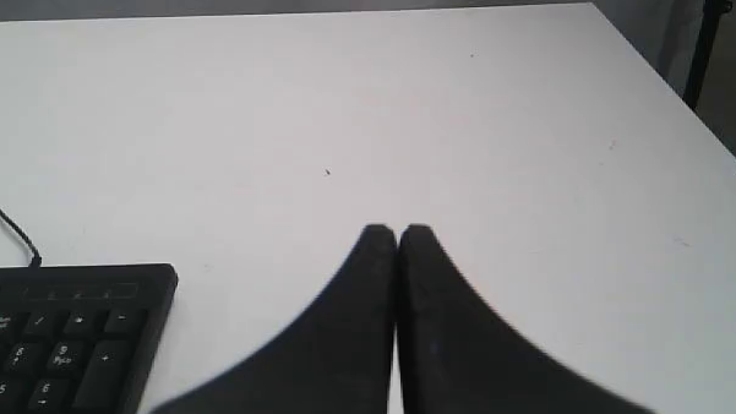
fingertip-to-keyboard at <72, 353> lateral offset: left by 0.139 m
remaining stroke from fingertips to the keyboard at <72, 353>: 0.117 m
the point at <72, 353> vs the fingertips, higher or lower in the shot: lower
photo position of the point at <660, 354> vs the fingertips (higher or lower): lower
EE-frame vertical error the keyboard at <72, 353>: down by 0.110 m
